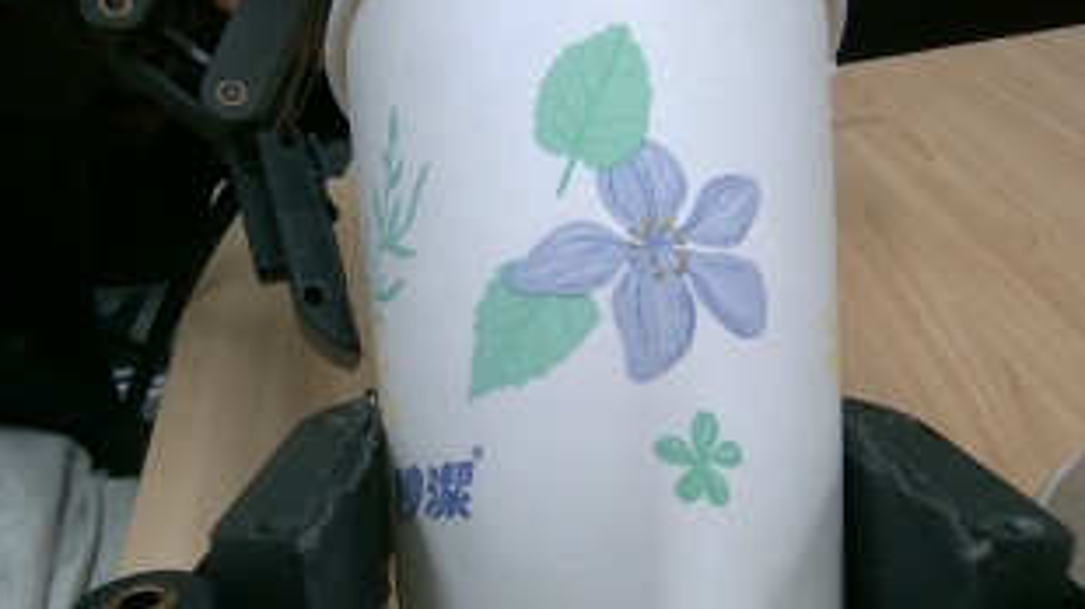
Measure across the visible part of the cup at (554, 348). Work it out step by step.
Real span ≈ 5.1 cm
Endpoints: (376, 348), (834, 348)
Span in pixels = 834 − 376 = 458 px
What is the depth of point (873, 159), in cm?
41.4
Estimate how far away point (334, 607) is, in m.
0.07
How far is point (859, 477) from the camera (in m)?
0.08
